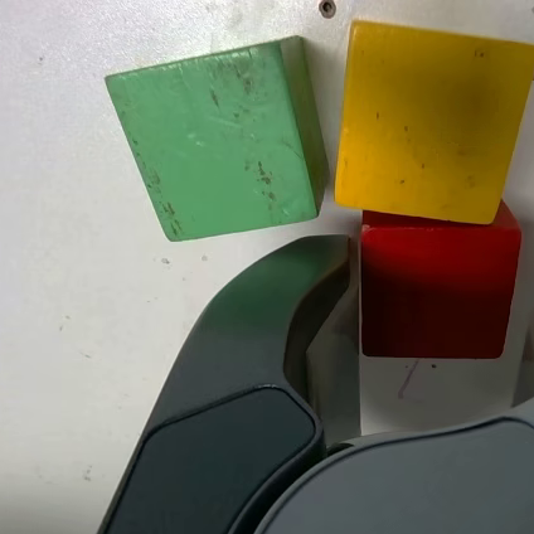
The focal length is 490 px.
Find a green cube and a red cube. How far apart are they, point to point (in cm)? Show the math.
Green cube: at (222, 129), depth ≈ 11.3 cm
Red cube: at (437, 277), depth ≈ 12.3 cm
Gap in the image plane ≈ 6.2 cm
Depth gap = 12.3 − 11.3 = 1.0 cm
Straight-line distance = √(gap in the image plane² + depth gap²) = √(6.2² + 1.0²) = 6.3 cm
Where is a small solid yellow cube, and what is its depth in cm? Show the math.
Position in the image: (435, 100)
Edges: (420, 216), (445, 33)
Apparent size = √((445 − 420)² + (216 − 33)²) = 185 px
Real size ≈ 4.0 cm
Depth = focal length × real size ÷ apparent size = 490 × 4.0 ÷ 185 = 10.6 cm
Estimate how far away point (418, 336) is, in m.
0.131
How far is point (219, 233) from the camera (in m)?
0.126
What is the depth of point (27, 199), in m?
0.163
